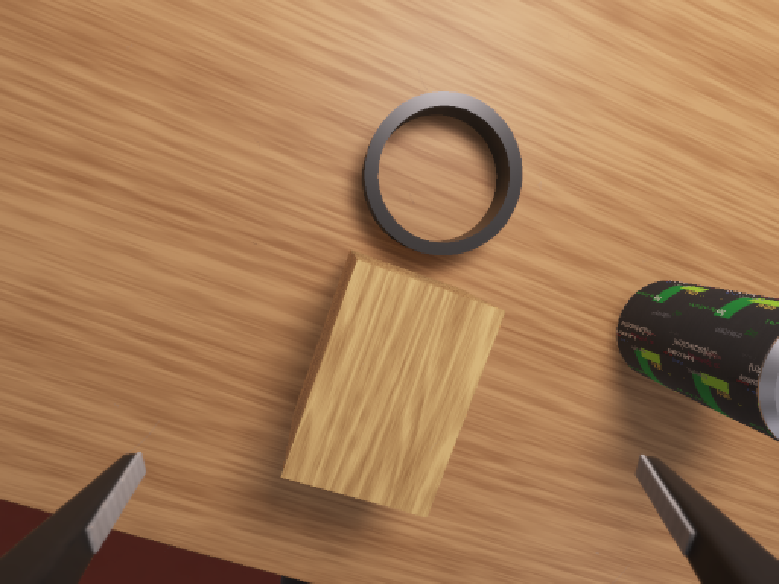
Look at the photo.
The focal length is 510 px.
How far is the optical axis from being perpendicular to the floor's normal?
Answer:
80°
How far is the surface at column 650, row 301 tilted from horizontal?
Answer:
90°
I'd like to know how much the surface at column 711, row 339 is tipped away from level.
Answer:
90°
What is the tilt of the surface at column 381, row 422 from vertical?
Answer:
90°
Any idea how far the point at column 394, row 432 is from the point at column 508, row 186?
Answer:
0.15 m
